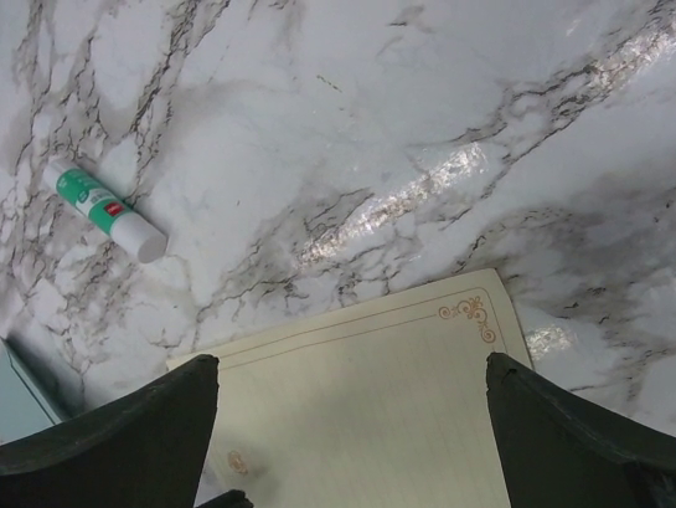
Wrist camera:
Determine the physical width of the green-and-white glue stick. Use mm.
19mm
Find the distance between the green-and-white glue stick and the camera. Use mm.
269mm
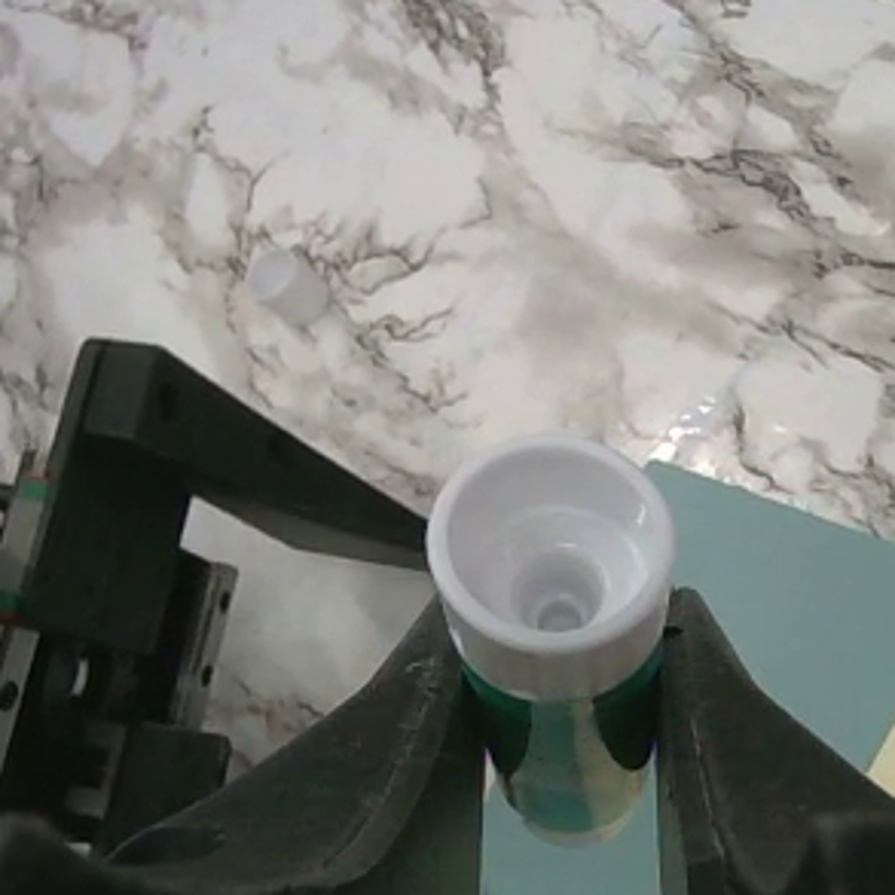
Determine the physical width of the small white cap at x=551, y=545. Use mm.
19mm
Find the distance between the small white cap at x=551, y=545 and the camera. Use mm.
98mm
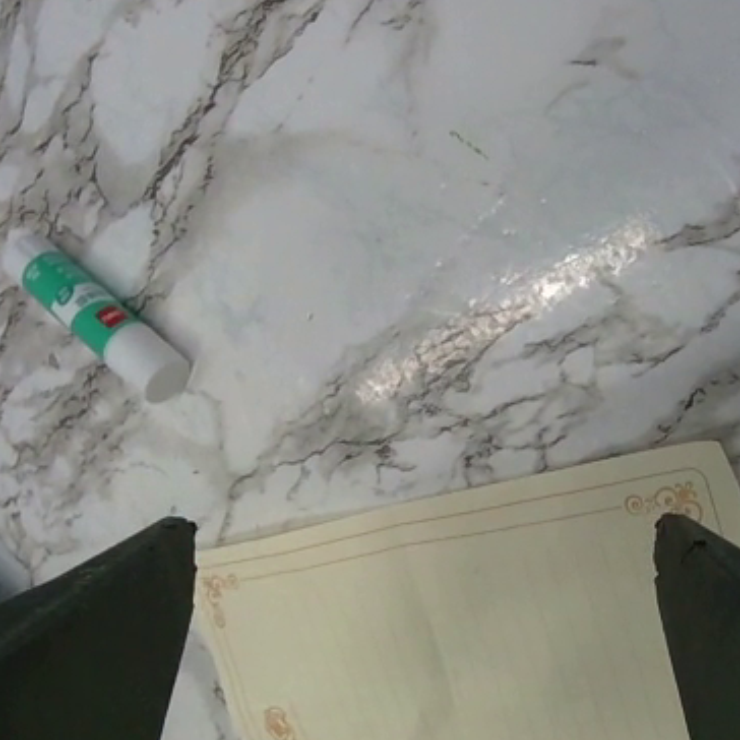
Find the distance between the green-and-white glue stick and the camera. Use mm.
273mm
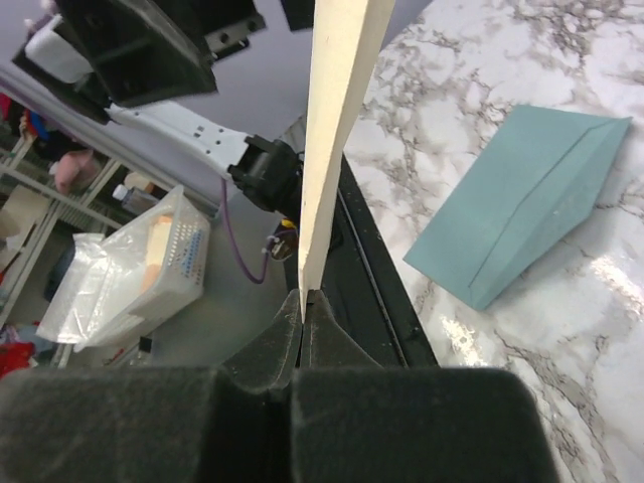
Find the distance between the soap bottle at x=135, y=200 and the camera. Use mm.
901mm
